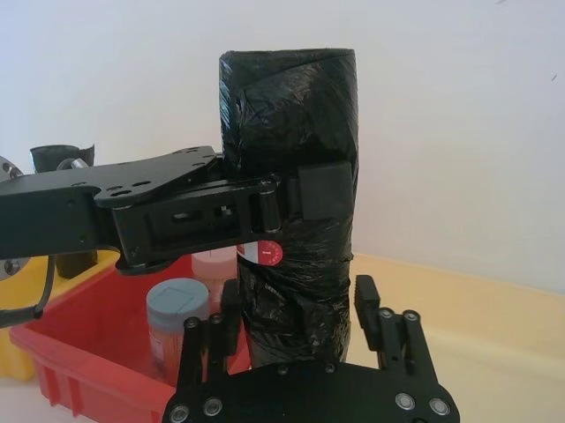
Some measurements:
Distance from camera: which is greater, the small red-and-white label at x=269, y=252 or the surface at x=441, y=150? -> the surface at x=441, y=150
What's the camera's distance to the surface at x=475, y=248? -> roughly 41.1 centimetres
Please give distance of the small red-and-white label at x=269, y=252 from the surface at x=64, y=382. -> roughly 22.9 centimetres
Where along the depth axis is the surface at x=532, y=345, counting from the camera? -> roughly 36.2 centimetres
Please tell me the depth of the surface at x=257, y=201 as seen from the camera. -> roughly 10.7 centimetres
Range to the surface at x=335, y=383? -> roughly 10.5 centimetres
